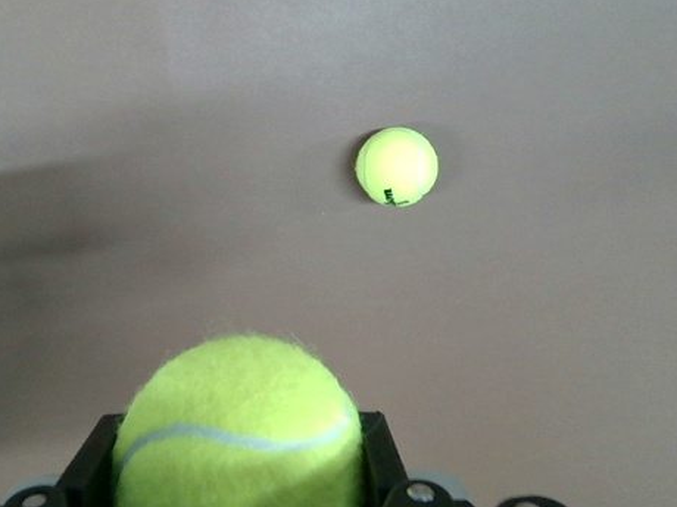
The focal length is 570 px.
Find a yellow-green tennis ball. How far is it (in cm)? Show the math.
Position in the image: (396, 166)
Edge pixels: (356, 167), (437, 167)
Apparent size = 437 - 356 = 81 px
Real size ≈ 6.6 cm
Depth = focal length × real size / apparent size = 570 × 6.6 / 81 = 46.4 cm
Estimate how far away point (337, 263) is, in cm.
54.1
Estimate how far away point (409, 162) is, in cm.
46.2
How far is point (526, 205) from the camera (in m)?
0.537
